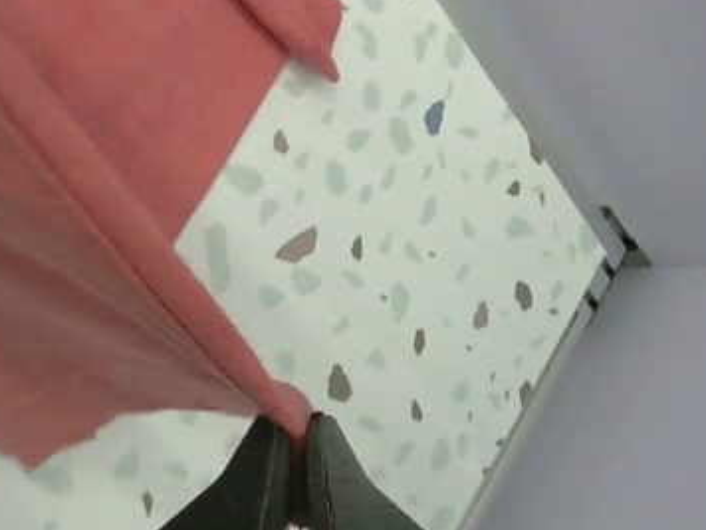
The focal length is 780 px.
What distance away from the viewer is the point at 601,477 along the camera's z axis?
18.91 inches

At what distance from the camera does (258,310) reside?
0.371 meters

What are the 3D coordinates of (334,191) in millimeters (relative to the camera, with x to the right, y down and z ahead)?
(-10, -36, 402)

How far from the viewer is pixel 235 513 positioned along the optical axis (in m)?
0.092

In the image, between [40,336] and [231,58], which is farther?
[231,58]

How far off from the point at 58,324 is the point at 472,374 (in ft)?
0.825

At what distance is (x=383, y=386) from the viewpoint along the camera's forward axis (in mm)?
417

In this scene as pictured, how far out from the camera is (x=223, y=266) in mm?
360

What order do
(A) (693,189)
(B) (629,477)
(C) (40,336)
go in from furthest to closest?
(A) (693,189)
(B) (629,477)
(C) (40,336)

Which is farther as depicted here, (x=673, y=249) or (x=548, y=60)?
(x=673, y=249)

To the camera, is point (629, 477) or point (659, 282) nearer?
point (629, 477)

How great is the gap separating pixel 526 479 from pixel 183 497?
0.252 meters

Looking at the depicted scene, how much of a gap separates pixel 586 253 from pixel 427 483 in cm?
19.6

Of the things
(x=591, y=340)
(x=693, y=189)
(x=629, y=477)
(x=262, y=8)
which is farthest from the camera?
(x=591, y=340)

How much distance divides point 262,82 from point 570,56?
0.666ft

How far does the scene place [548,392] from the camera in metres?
0.530

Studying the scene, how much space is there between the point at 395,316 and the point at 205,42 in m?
0.170

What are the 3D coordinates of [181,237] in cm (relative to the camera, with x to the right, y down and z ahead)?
(-7.7, -1.2, 34.8)

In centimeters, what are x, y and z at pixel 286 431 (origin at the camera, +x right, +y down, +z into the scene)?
(-1.1, 2.9, 13.2)

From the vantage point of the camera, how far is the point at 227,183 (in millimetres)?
363

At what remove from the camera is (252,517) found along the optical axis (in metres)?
0.090

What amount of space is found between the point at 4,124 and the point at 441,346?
0.258 m

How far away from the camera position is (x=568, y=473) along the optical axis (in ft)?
1.627
